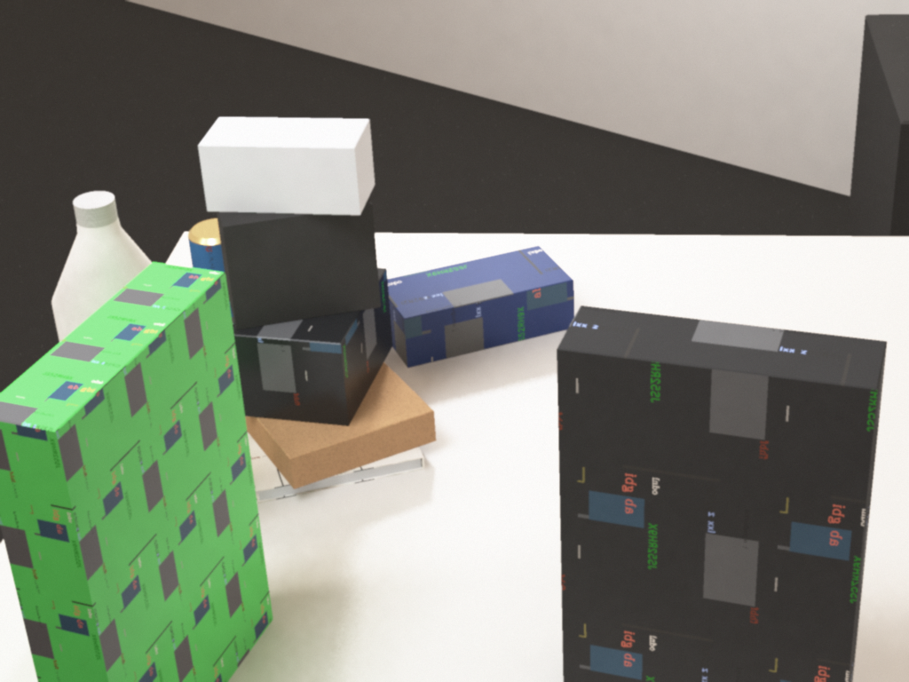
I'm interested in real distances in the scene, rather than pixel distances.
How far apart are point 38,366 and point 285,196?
0.383m

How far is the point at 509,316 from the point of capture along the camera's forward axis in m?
1.546

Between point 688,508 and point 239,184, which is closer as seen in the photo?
point 688,508

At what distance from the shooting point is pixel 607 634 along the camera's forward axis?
1.082 meters

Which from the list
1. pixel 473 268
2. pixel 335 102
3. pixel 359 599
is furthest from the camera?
pixel 335 102

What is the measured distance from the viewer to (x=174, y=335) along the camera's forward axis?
101.1 cm

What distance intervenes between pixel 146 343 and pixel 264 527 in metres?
0.371

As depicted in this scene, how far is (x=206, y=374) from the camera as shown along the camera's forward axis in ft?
3.473

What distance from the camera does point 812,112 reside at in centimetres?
361.4

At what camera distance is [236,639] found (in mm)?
1159

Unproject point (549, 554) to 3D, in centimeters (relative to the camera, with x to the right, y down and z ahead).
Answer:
(7.6, 17.2, 126.8)

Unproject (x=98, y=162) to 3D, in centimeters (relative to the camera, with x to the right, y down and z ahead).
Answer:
(-91.2, -45.8, 403.3)

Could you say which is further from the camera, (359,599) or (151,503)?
(359,599)

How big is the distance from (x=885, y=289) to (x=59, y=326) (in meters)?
0.860

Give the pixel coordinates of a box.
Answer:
[288, 165]

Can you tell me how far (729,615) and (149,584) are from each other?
38.1 centimetres

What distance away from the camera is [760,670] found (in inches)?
41.50

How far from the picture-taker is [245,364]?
1.355 m
